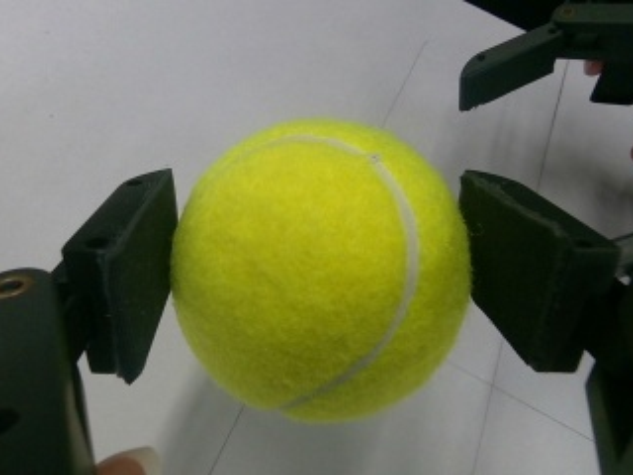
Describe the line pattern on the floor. The pale floor is crossed by thin, dark, straight lines.
Estimate how far from the lens the point at (230, 224) is. 0.072 metres
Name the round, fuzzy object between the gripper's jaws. It is a tennis ball.
What's the distance from my viewpoint to the tennis ball at (321, 268)? 0.069 metres
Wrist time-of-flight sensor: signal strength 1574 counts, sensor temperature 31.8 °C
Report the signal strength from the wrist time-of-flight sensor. The signal strength is 1574 counts.
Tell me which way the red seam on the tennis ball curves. The seam on the tennis ball is whitish, not red, and it curves down the ball's right side.
